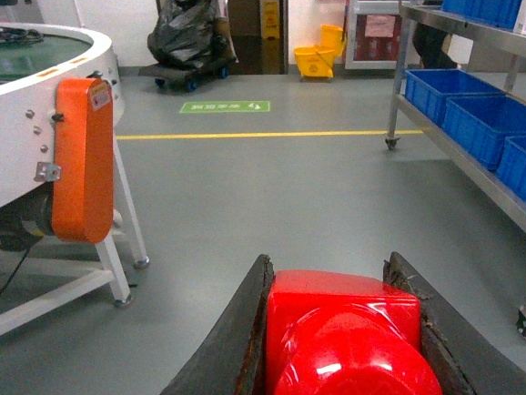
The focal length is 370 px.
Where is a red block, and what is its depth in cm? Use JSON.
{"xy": [345, 331], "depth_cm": 6.6}
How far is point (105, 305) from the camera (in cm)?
135.6
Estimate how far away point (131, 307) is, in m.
1.35
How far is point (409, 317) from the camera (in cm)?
7.2
